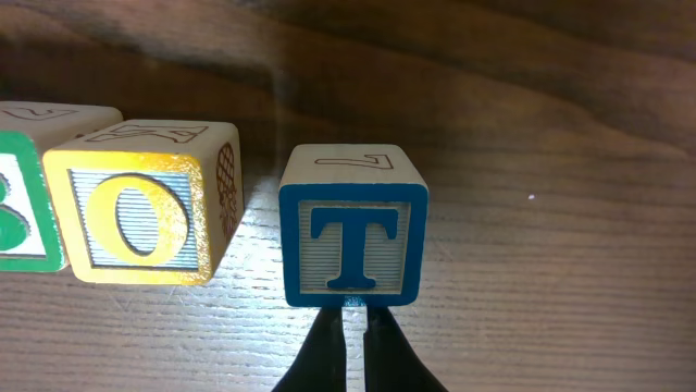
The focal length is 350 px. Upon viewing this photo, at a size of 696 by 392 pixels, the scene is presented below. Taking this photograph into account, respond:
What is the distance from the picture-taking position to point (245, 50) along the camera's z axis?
87 mm

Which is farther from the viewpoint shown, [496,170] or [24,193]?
[496,170]

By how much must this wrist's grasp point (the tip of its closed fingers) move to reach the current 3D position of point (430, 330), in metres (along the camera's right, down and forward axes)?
(0.030, 0.012, 0.027)

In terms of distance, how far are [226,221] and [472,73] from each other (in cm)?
7.2

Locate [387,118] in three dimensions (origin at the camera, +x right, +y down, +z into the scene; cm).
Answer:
(1.2, -2.0, 9.5)

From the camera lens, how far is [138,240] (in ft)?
0.24

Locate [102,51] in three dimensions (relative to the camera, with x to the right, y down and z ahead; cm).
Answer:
(-6.0, -3.5, 8.6)

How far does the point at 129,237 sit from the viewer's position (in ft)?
0.24

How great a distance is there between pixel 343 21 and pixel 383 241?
0.05 metres

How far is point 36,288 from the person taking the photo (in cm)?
11.1

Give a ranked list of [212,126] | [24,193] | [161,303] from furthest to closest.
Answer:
[161,303] → [212,126] → [24,193]

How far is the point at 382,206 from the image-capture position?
7.0 cm

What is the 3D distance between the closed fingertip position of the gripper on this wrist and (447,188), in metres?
0.05

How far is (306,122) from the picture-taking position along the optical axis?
9.4cm

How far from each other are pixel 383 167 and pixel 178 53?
0.06 m

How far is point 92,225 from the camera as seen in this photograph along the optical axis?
0.230 ft

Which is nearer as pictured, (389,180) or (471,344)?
(389,180)

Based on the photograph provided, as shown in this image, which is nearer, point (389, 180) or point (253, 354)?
point (389, 180)

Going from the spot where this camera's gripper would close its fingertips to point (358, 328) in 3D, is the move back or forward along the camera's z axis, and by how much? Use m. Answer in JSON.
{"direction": "forward", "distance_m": 0.026}

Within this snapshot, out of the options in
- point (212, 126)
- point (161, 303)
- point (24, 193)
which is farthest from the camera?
point (161, 303)

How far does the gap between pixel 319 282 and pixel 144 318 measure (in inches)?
3.02

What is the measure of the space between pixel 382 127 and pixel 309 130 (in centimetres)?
2.0

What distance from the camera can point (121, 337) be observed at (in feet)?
0.39

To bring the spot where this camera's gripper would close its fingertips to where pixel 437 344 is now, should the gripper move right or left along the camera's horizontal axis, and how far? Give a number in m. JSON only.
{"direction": "right", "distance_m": 0.033}

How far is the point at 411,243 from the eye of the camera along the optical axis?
0.07m

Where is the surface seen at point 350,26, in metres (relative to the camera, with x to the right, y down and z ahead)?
(0.002, -0.041, 0.086)
